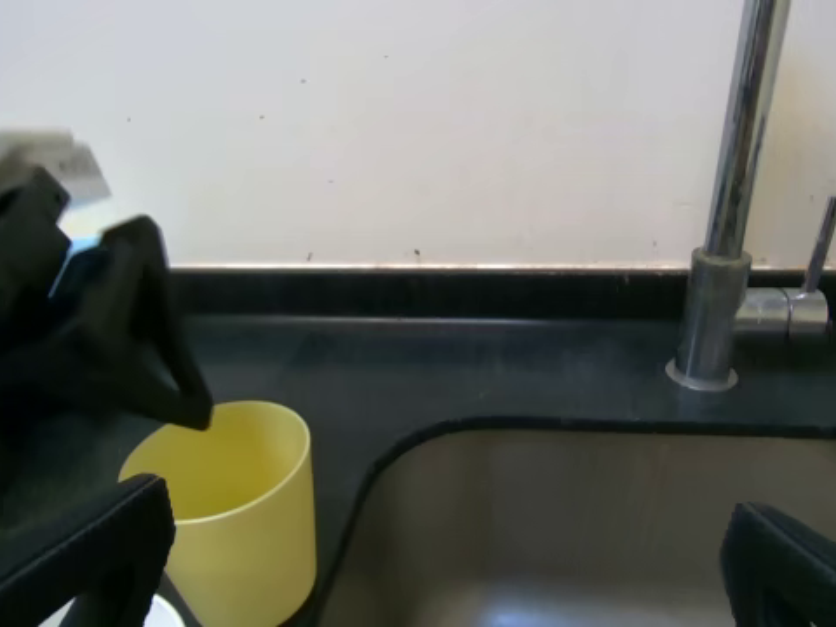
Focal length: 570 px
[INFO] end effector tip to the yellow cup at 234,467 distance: 19.8 centimetres
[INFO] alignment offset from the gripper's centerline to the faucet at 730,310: Right: 18.4 centimetres / down: 9.9 centimetres
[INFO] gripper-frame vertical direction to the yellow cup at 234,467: Down
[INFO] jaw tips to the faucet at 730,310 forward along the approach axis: 27.1 centimetres
